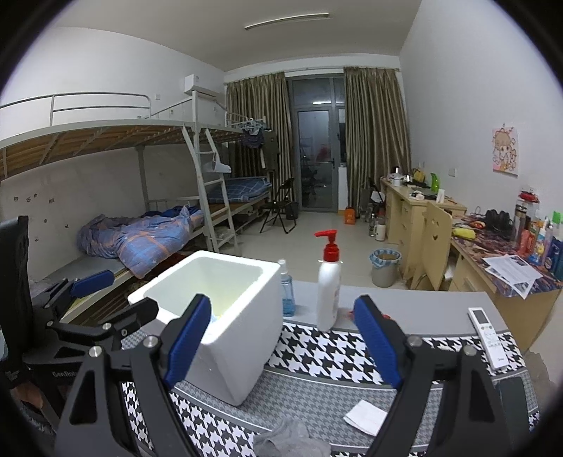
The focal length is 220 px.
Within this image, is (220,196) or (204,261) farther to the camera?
(220,196)

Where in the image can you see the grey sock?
(292, 439)

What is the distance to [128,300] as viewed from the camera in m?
0.24

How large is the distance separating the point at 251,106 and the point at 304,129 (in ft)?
3.54

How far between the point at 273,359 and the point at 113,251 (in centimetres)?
158.7

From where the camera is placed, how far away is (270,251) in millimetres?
2486

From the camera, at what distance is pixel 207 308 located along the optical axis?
0.11 metres

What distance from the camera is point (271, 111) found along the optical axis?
334.6cm

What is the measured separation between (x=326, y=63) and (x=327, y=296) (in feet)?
13.16

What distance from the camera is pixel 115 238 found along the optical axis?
1303 millimetres

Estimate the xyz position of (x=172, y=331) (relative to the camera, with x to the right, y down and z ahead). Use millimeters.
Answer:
(-47, 39, 78)

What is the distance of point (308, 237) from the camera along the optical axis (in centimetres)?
280.8

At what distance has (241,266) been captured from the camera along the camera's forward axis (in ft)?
1.10

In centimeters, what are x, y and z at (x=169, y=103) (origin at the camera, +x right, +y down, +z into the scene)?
(-160.4, -194.6, 232.3)

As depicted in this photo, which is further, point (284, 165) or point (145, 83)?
point (284, 165)

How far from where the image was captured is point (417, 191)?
1518 millimetres

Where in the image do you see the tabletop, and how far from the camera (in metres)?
[422, 309], 0.394 metres

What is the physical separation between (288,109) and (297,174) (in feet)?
3.99

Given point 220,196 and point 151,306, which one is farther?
point 220,196
